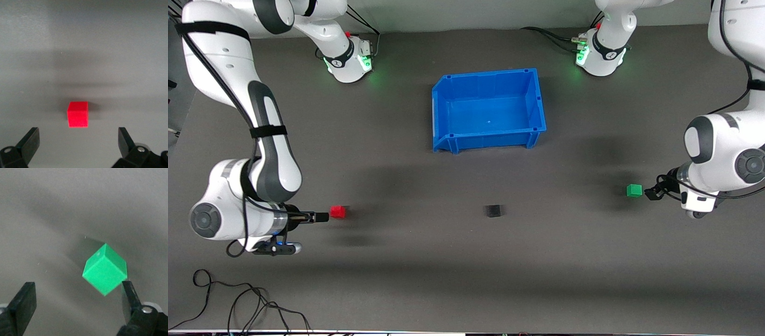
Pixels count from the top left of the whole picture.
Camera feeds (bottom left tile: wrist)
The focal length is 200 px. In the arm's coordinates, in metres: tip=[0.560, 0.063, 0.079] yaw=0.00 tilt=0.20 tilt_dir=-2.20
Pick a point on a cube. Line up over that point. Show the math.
Cube: pixel (104, 269)
Spot straight below the gripper: (88, 267)
Gap right in the image ≈ 0.017 m
Gap up in the image ≈ 0.000 m
Image right, in the arm's axes = (cos(yaw), sin(yaw)) = (cos(0.00), sin(0.00)) = (1.000, 0.000)
Image up, in the arm's axes = (-sin(yaw), cos(yaw)) = (0.000, 1.000)
Move = gap right · image right + gap up · image up = 0.017 · (1.000, 0.000) + 0.000 · (0.000, 1.000) = (0.017, 0.000) m
Target = tip + move = (0.560, 0.063) + (0.017, 0.000) = (0.577, 0.063) m
Distance to move = √(0.017² + 0.000²) = 0.017 m
Lined up before moving (within 0.02 m)? 0.017 < 0.02, so yes
